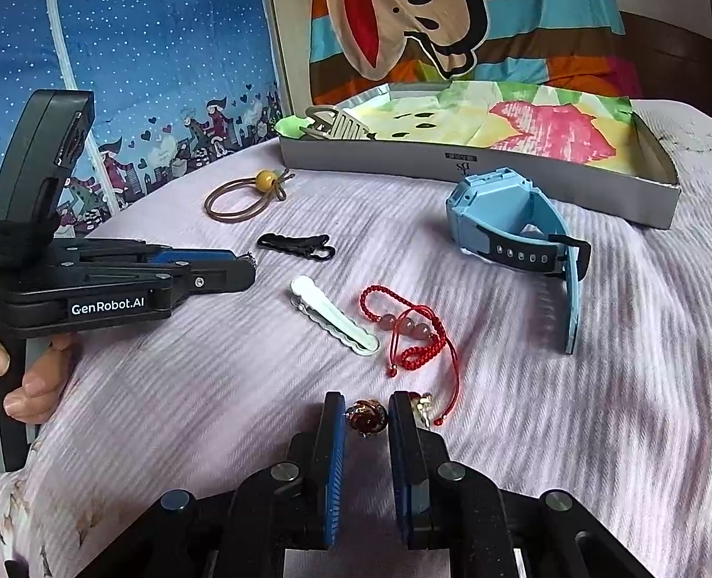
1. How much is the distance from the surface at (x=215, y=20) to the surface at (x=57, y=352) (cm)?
115.1 cm.
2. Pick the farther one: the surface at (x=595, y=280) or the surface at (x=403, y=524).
The surface at (x=595, y=280).
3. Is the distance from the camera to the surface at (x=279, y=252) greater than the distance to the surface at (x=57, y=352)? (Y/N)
Y.
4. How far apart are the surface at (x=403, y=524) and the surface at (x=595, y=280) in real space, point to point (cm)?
14.5 cm.
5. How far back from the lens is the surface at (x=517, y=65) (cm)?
103.0 cm.
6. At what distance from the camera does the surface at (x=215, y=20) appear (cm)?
81.9 cm.
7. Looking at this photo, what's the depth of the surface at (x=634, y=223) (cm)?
19.0 cm.
